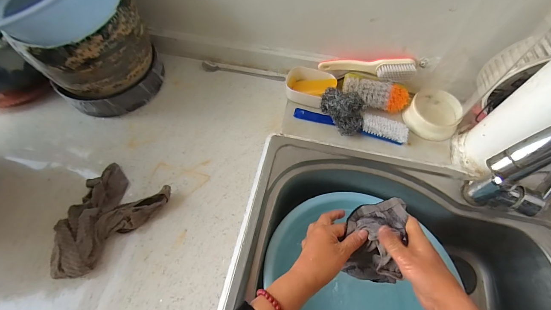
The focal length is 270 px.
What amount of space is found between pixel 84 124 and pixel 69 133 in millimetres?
33

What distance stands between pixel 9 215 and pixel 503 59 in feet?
2.929

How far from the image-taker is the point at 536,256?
18.75 inches

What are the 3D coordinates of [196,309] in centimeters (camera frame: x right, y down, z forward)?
(-12.2, 23.8, 41.7)

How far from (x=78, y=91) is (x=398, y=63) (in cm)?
63.4

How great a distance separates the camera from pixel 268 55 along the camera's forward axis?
63.2 centimetres

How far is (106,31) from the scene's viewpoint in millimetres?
465

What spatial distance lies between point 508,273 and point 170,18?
2.898 ft

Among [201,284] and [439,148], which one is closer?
[201,284]

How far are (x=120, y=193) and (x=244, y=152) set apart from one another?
24.0 centimetres

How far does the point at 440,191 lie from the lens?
19.98 inches

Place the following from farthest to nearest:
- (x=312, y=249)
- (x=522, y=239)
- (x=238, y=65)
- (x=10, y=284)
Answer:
(x=238, y=65) > (x=522, y=239) > (x=10, y=284) > (x=312, y=249)

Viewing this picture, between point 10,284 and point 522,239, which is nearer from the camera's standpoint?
point 10,284

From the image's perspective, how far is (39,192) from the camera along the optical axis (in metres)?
0.500

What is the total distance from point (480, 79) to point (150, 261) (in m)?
0.677

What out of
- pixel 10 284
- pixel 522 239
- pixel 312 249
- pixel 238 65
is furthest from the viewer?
pixel 238 65

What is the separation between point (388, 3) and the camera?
0.484 meters

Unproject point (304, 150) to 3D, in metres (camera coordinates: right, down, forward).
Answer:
(0.058, -0.008, 0.548)

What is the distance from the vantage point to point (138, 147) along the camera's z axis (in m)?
0.557

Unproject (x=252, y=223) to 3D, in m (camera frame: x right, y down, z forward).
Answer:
(-0.041, 0.121, 0.475)

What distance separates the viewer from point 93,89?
52.8 centimetres

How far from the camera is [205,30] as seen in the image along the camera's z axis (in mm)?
627
